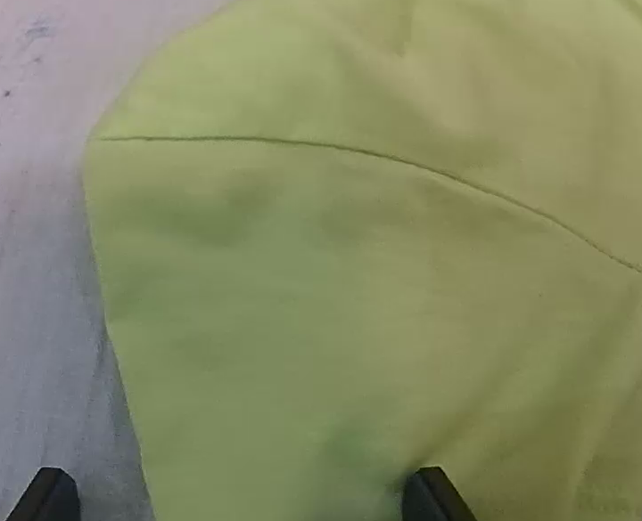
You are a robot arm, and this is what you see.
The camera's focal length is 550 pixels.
Q: Give a pixel on the lime green T-shirt, and its distance along the optical axis in millimeters. (Use n/a if it's out of view.)
A: (x=465, y=156), 149 millimeters
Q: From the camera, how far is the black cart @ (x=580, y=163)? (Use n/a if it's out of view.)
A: n/a
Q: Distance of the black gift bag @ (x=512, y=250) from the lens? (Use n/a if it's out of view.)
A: n/a
Q: What's the additional depth of pixel (x=196, y=14) compared with pixel (x=253, y=33)?
A: Roughly 32 millimeters.
